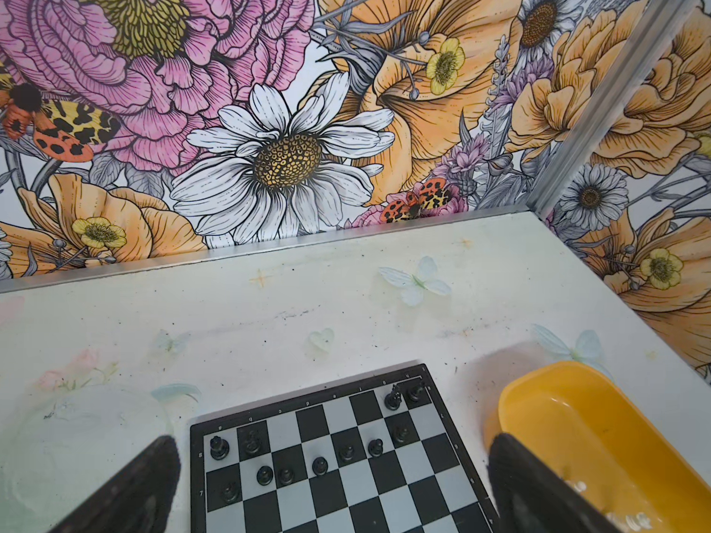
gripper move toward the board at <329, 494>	left: 0cm, down: 23cm, forward: 13cm
